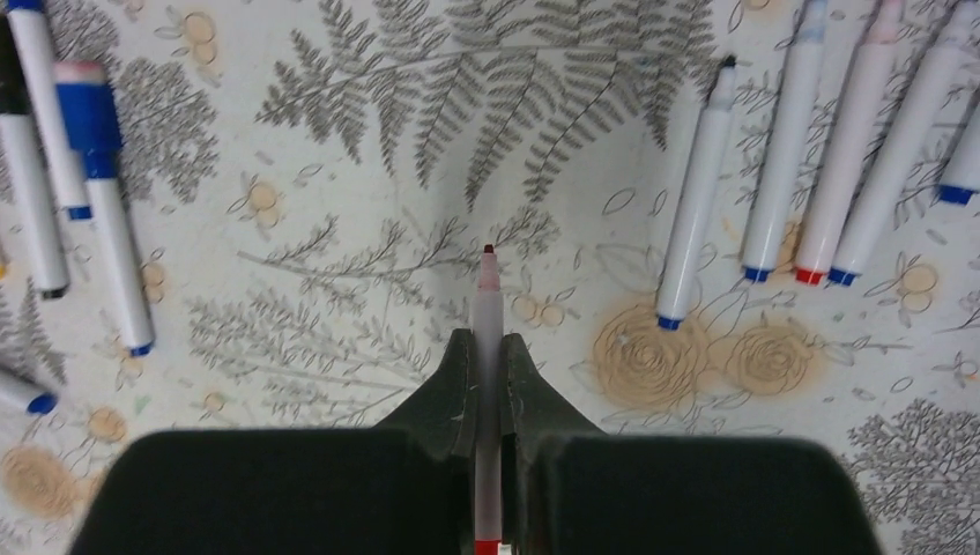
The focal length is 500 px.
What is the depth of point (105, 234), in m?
0.190
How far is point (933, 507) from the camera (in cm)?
18.1
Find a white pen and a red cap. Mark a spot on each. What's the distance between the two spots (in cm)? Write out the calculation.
White pen: at (692, 219), depth ≈ 16.3 cm
Red cap: at (808, 276), depth ≈ 15.8 cm
Difference in the image plane ≈ 4.0 cm
Depth difference = 16.3 − 15.8 = 0.5 cm
Total distance = √(difference in the image plane² + depth difference²) = √(4.0² + 0.5²) = 4.0 cm
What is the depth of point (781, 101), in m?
0.151
